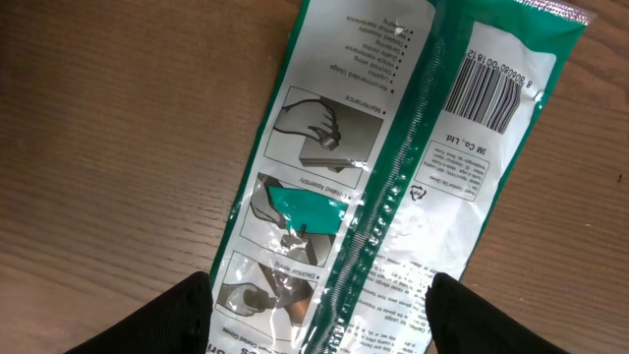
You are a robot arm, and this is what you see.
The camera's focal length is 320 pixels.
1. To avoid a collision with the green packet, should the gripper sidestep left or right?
left
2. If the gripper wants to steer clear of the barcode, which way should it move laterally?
left
